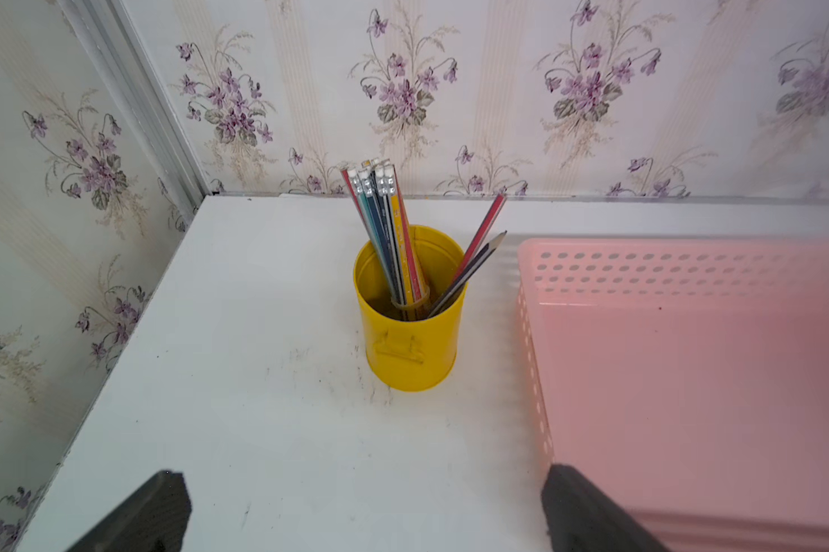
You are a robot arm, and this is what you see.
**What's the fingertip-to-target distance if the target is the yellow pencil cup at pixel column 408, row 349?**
19 centimeters.

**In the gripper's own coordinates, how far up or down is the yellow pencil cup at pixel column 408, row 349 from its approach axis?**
Down: 9 centimeters.

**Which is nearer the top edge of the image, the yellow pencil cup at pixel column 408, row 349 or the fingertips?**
The yellow pencil cup at pixel column 408, row 349.

